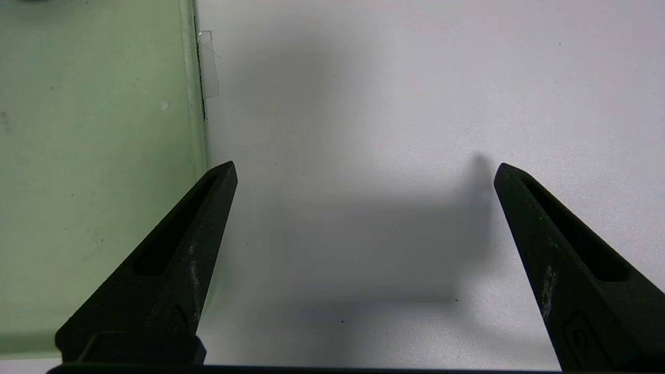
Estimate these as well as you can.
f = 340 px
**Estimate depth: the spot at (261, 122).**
15.2cm.

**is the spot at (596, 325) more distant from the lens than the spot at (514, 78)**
No.

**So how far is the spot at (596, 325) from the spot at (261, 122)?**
13.4cm.

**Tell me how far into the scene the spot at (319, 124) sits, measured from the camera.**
14.9cm.

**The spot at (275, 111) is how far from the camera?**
15.1cm.

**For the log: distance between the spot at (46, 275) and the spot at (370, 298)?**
15.5cm.

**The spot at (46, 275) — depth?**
16.1cm.

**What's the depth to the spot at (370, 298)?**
14.4cm.

